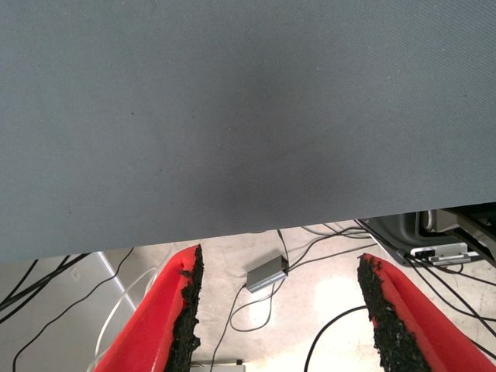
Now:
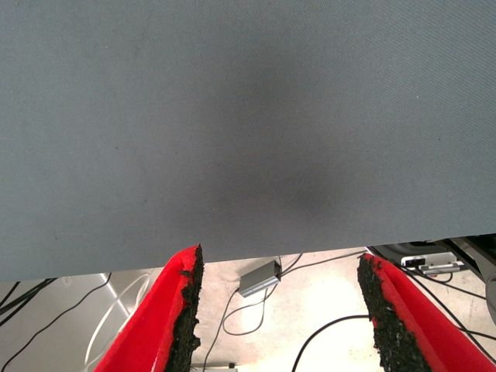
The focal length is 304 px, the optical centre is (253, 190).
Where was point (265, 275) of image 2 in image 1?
[272, 270]
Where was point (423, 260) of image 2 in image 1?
[433, 252]
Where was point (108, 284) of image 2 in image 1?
[116, 277]
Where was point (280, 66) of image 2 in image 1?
[301, 20]
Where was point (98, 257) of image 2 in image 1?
[112, 232]
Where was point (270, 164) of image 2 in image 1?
[289, 128]
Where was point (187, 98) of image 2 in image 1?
[205, 57]
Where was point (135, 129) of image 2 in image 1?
[151, 92]
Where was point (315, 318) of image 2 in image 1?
[322, 313]
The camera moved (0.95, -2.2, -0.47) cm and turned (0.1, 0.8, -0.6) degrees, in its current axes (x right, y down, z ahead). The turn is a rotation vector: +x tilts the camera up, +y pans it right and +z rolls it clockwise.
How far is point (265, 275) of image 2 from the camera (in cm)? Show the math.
Match in image 1: (272, 270)
Lens distortion: small
With the camera's turn undone = (272, 270) rotated by (-0.1, -0.8, 0.6) degrees = (267, 271)
Shift in y = 271 - 275 = -4 px, too small to triangulate
Estimated depth ~ 149.0 cm
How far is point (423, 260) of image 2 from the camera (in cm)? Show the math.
Match in image 1: (433, 252)
Lens distortion: small
With the camera's turn undone = (433, 252) rotated by (-0.1, -0.8, 0.6) degrees = (427, 254)
Shift in y = 254 - 260 = -6 px, too small to triangulate
Estimated depth ~ 100.6 cm
